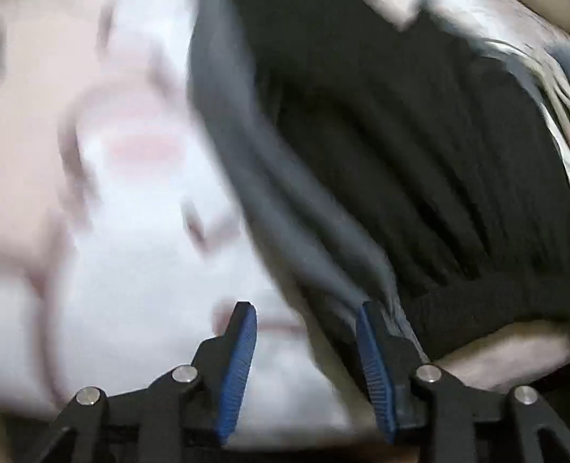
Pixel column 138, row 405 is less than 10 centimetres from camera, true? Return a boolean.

True

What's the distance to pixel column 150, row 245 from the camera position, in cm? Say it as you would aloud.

Fifteen centimetres.

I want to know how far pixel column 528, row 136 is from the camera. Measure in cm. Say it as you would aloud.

Twenty-nine centimetres.

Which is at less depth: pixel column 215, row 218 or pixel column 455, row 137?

Pixel column 215, row 218.

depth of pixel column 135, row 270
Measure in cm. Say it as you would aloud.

Fifteen centimetres.

